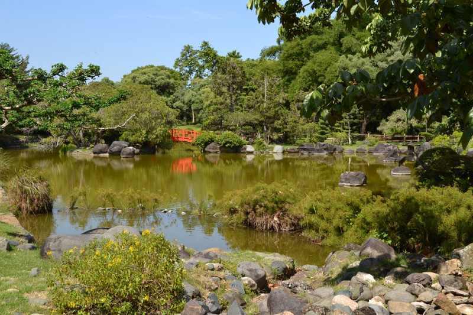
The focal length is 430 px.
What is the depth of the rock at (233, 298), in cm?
545.7
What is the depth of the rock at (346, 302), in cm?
450.4
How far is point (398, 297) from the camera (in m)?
4.46
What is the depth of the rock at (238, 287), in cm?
591.4
